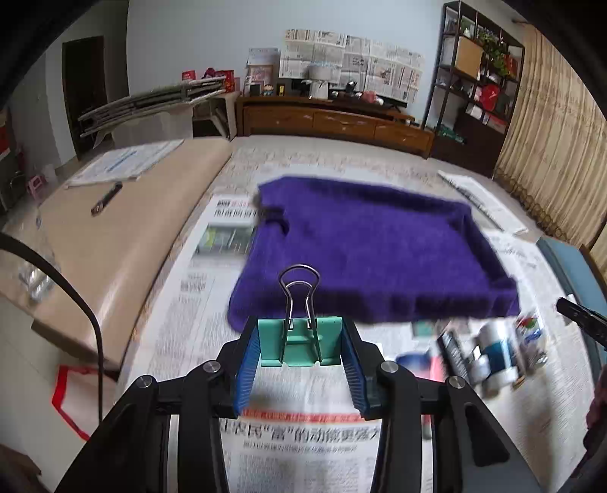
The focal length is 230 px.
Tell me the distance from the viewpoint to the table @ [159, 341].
18.6 centimetres
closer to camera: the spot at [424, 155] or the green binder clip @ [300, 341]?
the green binder clip @ [300, 341]
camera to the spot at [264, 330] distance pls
10.9 centimetres
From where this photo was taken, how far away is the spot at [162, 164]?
34.9 centimetres
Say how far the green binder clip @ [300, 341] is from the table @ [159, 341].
15.8 centimetres
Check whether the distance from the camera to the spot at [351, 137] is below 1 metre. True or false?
false
